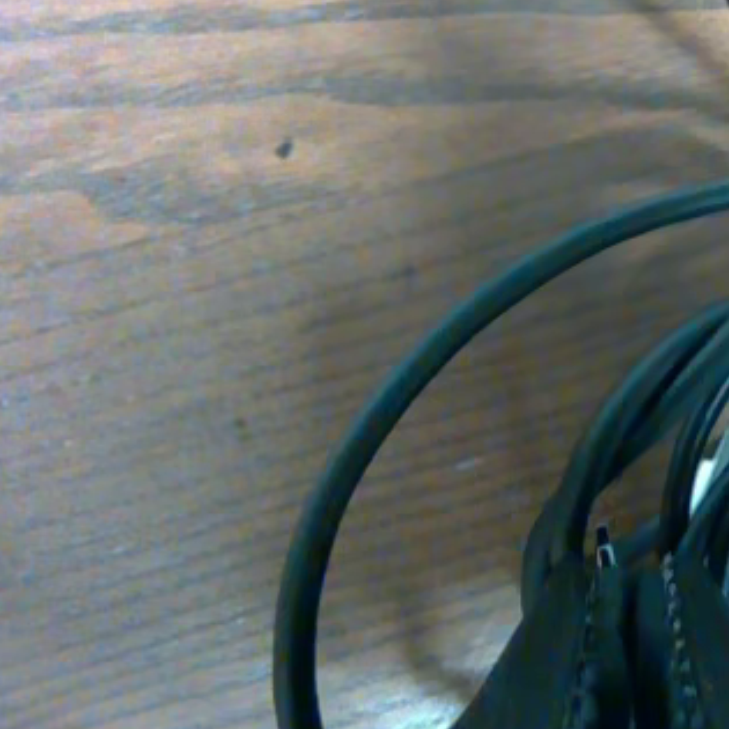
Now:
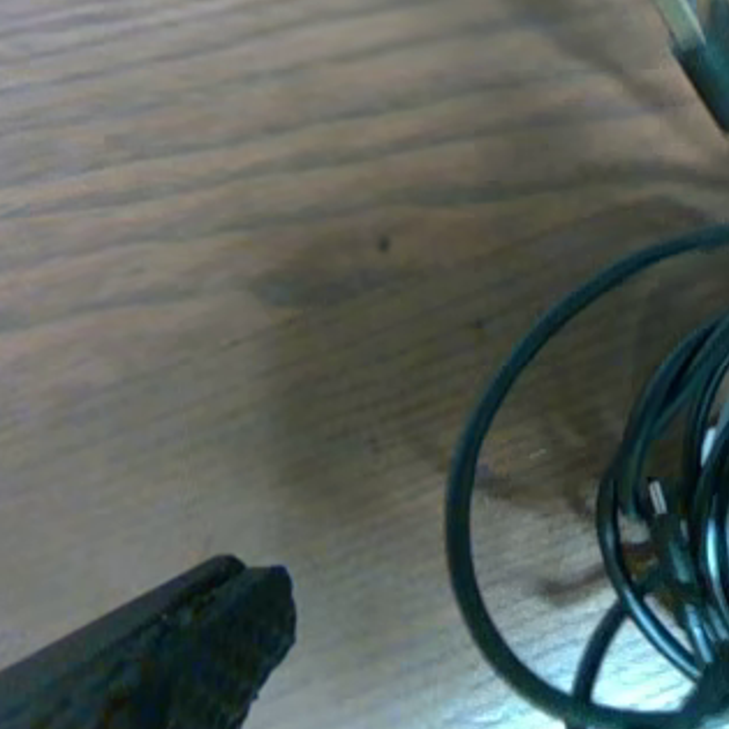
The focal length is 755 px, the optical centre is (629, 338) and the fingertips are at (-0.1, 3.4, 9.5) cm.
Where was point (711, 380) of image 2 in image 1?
[718, 389]
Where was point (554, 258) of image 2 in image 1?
[522, 194]
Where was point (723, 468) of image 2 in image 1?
[722, 520]
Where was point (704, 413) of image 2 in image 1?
[703, 434]
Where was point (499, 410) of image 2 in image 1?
[418, 399]
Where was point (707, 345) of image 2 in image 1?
[717, 338]
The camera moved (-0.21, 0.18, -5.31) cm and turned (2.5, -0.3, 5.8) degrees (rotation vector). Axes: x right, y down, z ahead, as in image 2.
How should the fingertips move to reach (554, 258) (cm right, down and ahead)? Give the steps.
Same point in image 1: (522, 194)
Lens distortion: small
With the camera's turn undone = (522, 194) rotated by (-2.5, 0.3, -5.8) degrees = (515, 239)
Shift in x = 515 − 554 = -39 px
Pixels from centre = 515 − 629 = -114 px
Depth = (focal length × move right − pixels from centre × move ahead) / shift = (755 × (-0.21) − (-114) × (-5.31)) / (-39) = (-158.55 − 605.34) / (-39) = -763.89 / (-39) = 19.6 cm
Right of the camera = (x − centre x) × depth / focal length = (554 − 629) × 19.6 / 755 = -1.9 cm
Down from the camera = (y − centre y) × depth / focal length = (258 − 338) × 19.6 / 755 = -2.1 cm
Offset = (right, down, depth) − fingertips = (-1.9, -2.1, 19.6) − (-0.1, 3.4, 9.5) = (-1.8, -5.5, 10.1) cm
Between the fingers? no
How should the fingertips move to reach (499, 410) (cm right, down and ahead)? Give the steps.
Same point in image 1: (418, 399)
Lens distortion: small
With the camera's turn undone = (418, 399) rotated by (-2.5, 0.3, -5.8) degrees = (430, 453)
Shift in x = 430 − 499 = -69 px
Pixels from centre = 430 − 629 = -199 px
Depth = (focal length × move right − pixels from centre × move ahead) / shift = (755 × (-0.21) − (-199) × (-5.31)) / (-69) = (-158.55 − 1056.69) / (-69) = -1215.24 / (-69) = 17.6 cm
Right of the camera = (x − centre x) × depth / focal length = (499 − 629) × 17.6 / 755 = -3.0 cm
Down from the camera = (y − centre y) × depth / focal length = (410 − 338) × 17.6 / 755 = 1.7 cm
Offset = (right, down, depth) − fingertips = (-3.0, 1.7, 17.6) − (-0.1, 3.4, 9.5) = (-2.9, -1.7, 8.1) cm
Between the fingers? no
